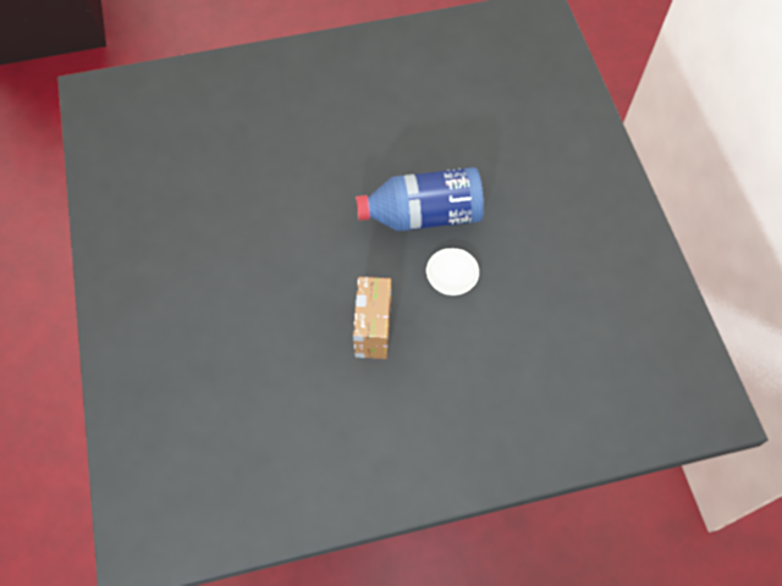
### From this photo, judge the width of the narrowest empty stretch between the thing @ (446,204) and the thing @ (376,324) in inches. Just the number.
3.5

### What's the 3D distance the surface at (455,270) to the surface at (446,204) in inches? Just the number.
3.3

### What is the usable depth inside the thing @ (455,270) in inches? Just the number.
0.4

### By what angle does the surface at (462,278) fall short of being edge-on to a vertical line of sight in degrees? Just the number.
90

